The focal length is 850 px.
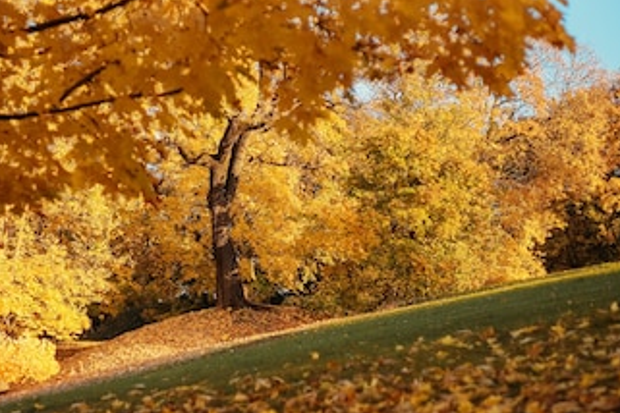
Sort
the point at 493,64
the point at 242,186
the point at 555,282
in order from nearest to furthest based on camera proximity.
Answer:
1. the point at 493,64
2. the point at 555,282
3. the point at 242,186

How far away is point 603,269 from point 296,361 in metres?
9.37

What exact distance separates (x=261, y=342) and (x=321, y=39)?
34.0 feet

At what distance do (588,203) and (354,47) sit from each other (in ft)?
107

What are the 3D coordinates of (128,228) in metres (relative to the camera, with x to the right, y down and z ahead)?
(-5.96, 0.73, 27.52)

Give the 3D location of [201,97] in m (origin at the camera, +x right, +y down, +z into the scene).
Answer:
(-0.73, -0.74, 5.71)

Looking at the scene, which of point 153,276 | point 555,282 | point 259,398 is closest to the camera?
point 259,398

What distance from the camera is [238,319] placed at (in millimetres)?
24532

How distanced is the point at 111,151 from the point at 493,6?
3.16 meters

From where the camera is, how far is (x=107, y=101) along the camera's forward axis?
6.30m

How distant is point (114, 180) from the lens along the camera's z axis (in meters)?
6.40

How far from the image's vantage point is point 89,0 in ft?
22.7

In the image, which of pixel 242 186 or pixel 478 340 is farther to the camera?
pixel 242 186

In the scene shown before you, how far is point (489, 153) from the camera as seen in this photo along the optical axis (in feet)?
101

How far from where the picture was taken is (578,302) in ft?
34.0

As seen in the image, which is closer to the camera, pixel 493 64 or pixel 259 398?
pixel 493 64

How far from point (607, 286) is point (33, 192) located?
806 cm

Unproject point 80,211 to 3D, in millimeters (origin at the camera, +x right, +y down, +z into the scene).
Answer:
(-6617, 140, 24087)

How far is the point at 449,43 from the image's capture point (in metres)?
4.94

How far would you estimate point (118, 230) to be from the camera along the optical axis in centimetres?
2698

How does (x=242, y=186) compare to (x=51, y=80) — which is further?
(x=242, y=186)

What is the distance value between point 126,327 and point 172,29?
38.0m

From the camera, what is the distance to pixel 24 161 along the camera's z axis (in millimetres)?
6764
